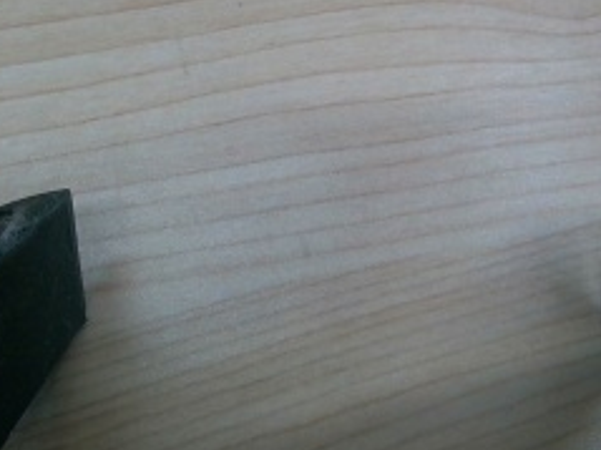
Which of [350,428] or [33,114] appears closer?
[350,428]

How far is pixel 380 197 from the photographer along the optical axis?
10.6cm

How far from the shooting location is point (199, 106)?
11.3 centimetres

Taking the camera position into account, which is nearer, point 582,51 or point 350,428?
point 350,428

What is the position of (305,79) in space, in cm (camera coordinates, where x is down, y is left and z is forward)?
(-3.1, -0.1, 11.6)

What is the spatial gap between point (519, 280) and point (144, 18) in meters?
0.097

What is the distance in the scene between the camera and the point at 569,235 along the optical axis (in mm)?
103

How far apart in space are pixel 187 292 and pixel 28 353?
0.100 feet

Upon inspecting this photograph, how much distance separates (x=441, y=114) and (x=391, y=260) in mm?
34

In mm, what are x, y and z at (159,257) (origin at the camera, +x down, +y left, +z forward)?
(6, 26, 101)

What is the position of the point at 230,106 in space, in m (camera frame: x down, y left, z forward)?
(-0.025, 0.015, 0.113)

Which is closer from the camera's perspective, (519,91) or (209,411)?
(209,411)

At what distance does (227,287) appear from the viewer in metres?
0.099

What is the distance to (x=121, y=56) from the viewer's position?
117 millimetres

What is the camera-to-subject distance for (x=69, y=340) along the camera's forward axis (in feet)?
0.291

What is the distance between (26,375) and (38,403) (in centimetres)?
2.2

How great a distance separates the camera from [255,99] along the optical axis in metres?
0.113

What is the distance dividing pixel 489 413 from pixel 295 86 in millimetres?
72

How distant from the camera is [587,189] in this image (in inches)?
4.21

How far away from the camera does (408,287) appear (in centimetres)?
9.9

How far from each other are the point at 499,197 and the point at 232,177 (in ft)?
0.170
